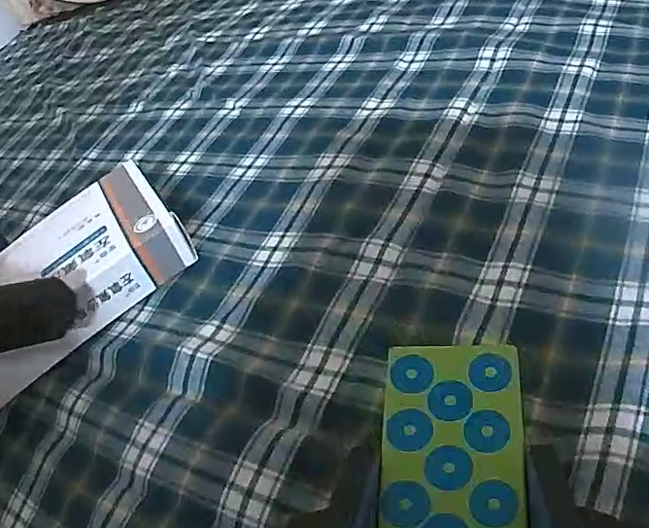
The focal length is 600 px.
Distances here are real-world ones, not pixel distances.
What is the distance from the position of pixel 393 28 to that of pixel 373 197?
13.5 cm

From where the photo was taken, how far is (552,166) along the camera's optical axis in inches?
7.26

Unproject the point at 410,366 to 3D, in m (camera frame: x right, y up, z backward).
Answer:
(0.018, -0.022, -0.127)

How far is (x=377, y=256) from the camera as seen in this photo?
180 millimetres

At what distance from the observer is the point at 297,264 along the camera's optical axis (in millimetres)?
188

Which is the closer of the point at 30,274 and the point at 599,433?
the point at 599,433

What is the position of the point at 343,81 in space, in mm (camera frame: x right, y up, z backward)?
(6, 83, -265)

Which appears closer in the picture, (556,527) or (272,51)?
(556,527)

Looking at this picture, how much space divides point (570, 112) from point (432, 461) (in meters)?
0.15

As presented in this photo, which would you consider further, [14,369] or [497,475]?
[14,369]

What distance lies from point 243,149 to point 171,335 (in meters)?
0.10

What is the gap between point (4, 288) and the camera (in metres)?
0.16

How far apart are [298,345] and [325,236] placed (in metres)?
0.04

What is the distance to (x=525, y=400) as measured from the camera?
0.13 m

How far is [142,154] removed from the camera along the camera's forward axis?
279mm

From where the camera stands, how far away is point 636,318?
0.14 metres

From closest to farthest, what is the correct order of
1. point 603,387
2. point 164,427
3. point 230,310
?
point 603,387 → point 164,427 → point 230,310

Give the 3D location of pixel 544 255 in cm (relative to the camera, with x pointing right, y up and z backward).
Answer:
(6.2, 0.3, -16.1)

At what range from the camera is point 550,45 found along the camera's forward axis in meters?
0.24

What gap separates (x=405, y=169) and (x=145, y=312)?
0.10 m

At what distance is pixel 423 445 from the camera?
0.12 m

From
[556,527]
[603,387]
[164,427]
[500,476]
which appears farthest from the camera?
[164,427]
